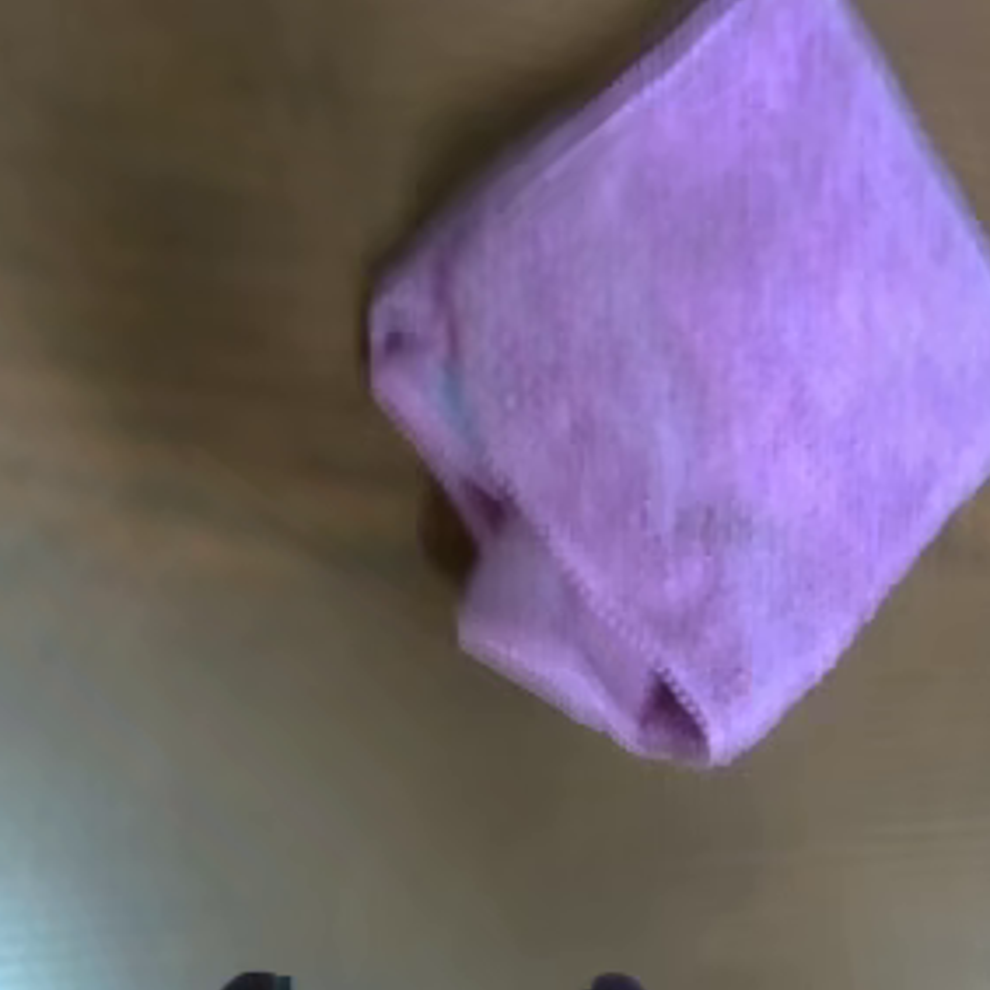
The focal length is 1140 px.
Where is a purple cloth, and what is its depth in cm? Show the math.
Position in the image: (708, 344)
Opposite edges: (468, 588), (953, 186)
Apparent size = √((953 − 468)² + (588 − 186)²) = 630 px
Physical size ≈ 15.0 cm
Depth = focal length × physical size ÷ apparent size = 1140 × 15.0 ÷ 630 = 27.1 cm
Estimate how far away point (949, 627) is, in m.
0.324
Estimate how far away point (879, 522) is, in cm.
26.6
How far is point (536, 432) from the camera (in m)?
0.236
